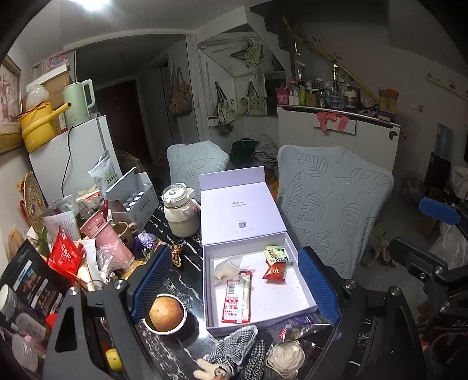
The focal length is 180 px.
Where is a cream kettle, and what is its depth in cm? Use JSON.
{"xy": [181, 206], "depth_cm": 49.9}
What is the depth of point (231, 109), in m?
2.07
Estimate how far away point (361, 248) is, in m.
0.51
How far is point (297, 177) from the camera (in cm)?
63.9
